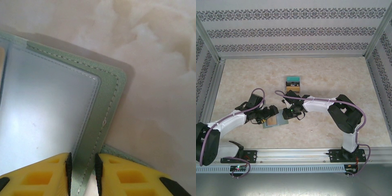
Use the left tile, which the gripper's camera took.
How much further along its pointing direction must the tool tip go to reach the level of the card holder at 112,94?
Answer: 0.5 cm
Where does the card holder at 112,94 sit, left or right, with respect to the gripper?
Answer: Right
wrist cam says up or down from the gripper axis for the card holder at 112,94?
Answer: Up
